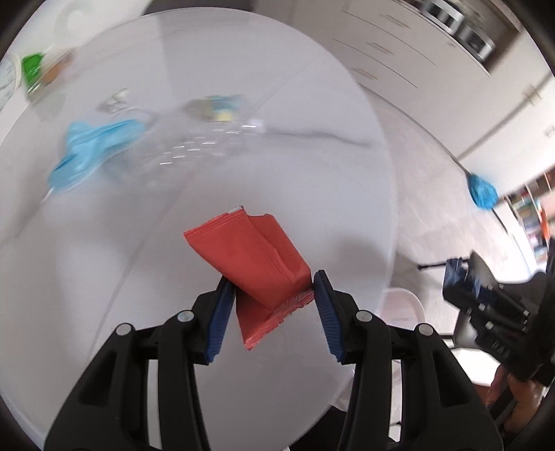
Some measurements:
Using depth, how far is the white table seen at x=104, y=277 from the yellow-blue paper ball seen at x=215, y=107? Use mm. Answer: 242 millimeters
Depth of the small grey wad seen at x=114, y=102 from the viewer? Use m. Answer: 0.228 meters
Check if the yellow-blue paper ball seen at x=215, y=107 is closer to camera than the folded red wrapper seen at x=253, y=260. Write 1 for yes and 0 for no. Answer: 0
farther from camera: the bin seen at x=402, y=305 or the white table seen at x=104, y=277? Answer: the bin
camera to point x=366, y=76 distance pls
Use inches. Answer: 53.7 inches
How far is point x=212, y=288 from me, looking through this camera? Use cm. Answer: 18.0 centimeters
